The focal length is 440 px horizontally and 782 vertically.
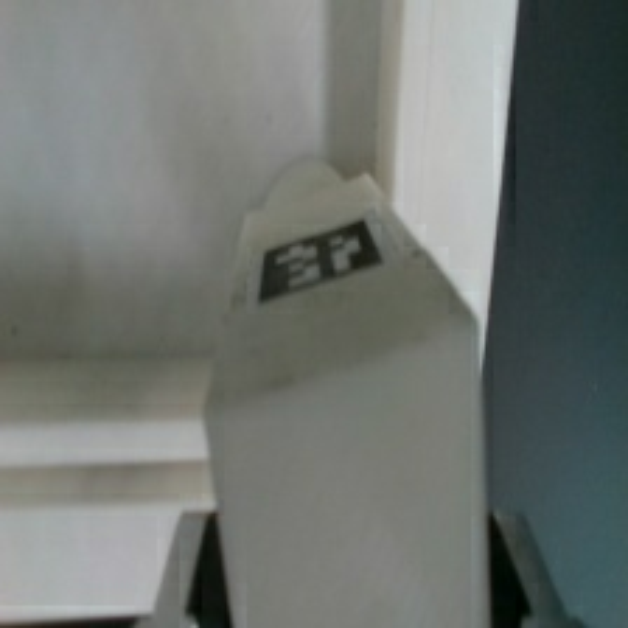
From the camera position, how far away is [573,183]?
5.74 inches

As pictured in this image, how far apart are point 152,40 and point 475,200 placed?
0.299ft

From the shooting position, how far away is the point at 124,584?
0.407 feet

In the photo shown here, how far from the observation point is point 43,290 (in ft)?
0.438

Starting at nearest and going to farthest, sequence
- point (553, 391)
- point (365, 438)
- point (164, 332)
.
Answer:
point (365, 438)
point (164, 332)
point (553, 391)

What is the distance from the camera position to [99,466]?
4.81 inches

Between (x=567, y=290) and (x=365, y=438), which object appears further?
(x=567, y=290)

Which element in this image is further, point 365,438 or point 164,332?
point 164,332

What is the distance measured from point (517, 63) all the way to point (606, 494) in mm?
103

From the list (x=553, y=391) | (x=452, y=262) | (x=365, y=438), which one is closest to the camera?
(x=365, y=438)

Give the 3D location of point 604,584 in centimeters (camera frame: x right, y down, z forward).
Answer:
(11.6, 6.3, 18.0)

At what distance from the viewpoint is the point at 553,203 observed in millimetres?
146

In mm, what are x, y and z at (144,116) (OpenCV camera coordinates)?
(-50, -31, 128)

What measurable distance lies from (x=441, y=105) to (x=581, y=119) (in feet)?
0.208

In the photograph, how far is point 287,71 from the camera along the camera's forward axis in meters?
0.129

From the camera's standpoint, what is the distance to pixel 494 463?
0.163m

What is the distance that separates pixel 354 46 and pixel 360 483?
8.8 centimetres

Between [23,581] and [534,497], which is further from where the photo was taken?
[534,497]

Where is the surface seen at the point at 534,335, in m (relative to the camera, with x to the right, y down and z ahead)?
(0.075, 0.005, 0.155)

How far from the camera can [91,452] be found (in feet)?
0.398

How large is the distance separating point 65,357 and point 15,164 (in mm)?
35

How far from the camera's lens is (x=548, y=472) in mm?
166

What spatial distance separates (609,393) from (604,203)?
4.1 centimetres
